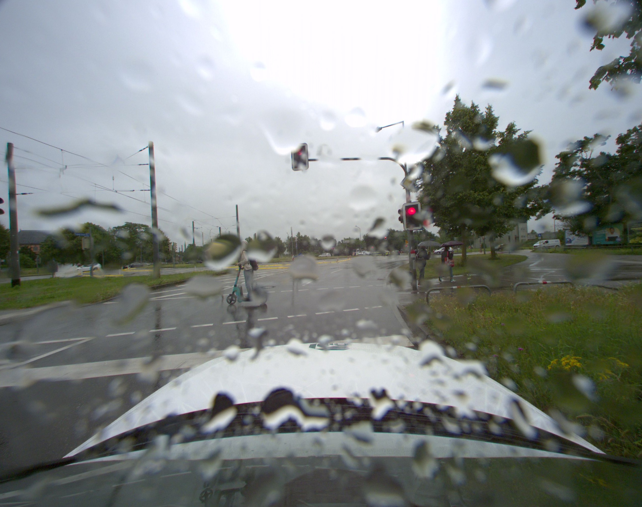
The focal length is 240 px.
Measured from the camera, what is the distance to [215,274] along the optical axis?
53.8ft

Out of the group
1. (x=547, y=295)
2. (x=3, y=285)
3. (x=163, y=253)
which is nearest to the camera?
(x=547, y=295)

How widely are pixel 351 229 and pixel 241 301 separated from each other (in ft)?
130

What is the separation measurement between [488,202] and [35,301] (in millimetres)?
21670

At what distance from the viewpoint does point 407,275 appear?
1265cm

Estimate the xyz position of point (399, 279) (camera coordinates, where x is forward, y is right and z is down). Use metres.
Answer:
(11.46, 3.53, 1.28)

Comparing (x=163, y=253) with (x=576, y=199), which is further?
(x=163, y=253)

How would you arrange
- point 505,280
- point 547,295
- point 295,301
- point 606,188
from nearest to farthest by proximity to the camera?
1. point 547,295
2. point 295,301
3. point 505,280
4. point 606,188

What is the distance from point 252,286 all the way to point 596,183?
46.4m

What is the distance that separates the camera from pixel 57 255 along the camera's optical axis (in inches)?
2038

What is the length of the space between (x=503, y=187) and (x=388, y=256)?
138 ft

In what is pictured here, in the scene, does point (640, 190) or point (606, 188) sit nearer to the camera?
point (640, 190)

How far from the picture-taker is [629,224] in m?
30.4

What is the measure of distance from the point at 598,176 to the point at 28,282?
6235 cm

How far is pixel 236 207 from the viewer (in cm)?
3542

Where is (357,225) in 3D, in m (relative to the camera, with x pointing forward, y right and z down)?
(45.75, 6.14, -5.09)

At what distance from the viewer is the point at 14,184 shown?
1472cm

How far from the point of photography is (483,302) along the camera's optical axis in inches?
208

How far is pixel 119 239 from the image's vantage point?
7871cm

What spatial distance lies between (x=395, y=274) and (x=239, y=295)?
8982 mm

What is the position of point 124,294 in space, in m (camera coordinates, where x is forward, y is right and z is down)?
(9.01, -7.54, 1.57)

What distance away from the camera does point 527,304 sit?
477 centimetres

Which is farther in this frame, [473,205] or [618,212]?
[618,212]
